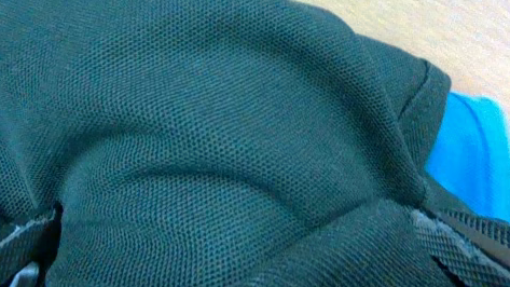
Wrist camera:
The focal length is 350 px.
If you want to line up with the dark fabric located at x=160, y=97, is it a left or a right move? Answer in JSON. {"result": "left"}
